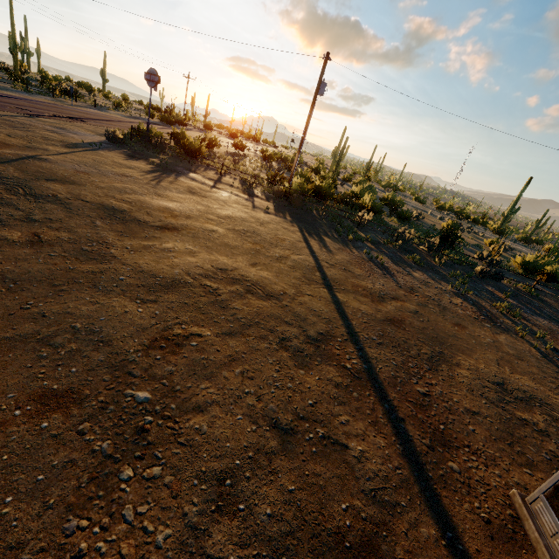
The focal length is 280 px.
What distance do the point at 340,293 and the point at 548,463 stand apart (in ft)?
17.4

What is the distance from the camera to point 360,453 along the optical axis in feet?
12.6

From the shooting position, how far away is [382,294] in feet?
30.1

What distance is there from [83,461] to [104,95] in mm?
70346

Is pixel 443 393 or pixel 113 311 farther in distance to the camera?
pixel 443 393

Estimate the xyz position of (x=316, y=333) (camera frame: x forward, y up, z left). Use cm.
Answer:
(607, -117, -81)

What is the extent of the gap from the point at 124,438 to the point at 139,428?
0.17m

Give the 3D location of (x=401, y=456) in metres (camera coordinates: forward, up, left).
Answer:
(4.02, -2.55, -1.75)

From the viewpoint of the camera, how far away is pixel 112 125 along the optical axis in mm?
23406

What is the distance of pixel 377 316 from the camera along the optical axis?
7691 millimetres

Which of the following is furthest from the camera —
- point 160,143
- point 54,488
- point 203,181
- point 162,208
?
point 160,143

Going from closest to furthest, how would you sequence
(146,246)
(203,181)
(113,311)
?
(113,311) → (146,246) → (203,181)

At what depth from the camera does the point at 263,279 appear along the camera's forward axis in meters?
7.52

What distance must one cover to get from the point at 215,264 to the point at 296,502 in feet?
18.0

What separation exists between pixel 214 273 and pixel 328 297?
3173 mm

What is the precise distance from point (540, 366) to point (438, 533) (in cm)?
739

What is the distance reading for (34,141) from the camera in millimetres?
12188

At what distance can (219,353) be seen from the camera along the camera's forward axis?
471 centimetres

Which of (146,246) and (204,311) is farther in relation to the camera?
(146,246)

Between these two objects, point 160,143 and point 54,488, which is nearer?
point 54,488

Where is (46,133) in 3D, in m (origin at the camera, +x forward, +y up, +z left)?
(14.23, 7.45, 11.85)

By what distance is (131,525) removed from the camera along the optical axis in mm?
2537

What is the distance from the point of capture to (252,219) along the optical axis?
1217cm
